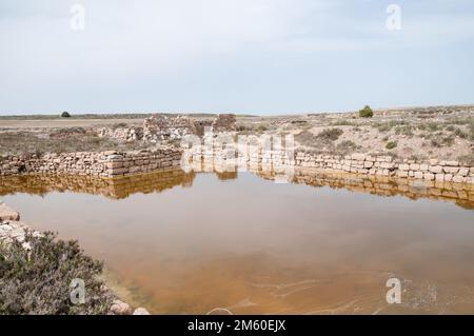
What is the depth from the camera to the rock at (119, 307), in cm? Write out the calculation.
Opposite edges: (109, 307), (132, 309)
True span across the line of sight ≈ 27.0 cm
Span in the image = √((132 - 109)² + (309 - 307)²) = 23 px
Focal length ≈ 380 px
Depth = focal length × true span / span in the image = 380 × 27.0 / 23 = 446.1 cm
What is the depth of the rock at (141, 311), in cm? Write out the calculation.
Opposite edges: (132, 313), (149, 313)
True span across the line of sight ≈ 19.8 cm
Span in the image = 149 - 132 = 17 px
Depth = focal length × true span / span in the image = 380 × 19.8 / 17 = 442.6 cm
